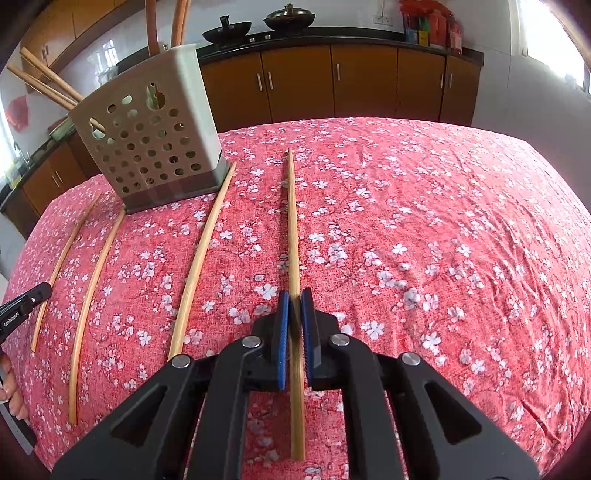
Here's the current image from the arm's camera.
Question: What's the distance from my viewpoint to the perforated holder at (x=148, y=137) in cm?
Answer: ~15.6cm

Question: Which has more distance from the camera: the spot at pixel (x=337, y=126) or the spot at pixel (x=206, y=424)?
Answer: the spot at pixel (x=337, y=126)

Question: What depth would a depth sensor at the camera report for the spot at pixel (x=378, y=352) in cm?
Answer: ~10.7cm

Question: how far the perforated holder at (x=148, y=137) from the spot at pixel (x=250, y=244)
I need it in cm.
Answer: ~13.6cm

